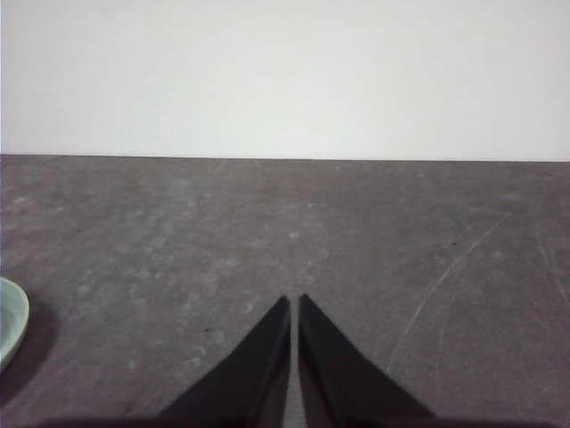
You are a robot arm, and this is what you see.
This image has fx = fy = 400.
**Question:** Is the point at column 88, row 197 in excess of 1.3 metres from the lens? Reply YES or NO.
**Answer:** NO

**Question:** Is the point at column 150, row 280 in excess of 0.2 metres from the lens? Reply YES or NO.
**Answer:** YES

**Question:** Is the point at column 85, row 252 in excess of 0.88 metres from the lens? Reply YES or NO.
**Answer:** NO

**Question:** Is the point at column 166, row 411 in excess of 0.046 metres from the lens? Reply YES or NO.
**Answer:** YES

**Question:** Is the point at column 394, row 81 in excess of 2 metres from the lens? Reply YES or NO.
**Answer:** NO

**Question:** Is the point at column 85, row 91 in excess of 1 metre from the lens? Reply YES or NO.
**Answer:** NO

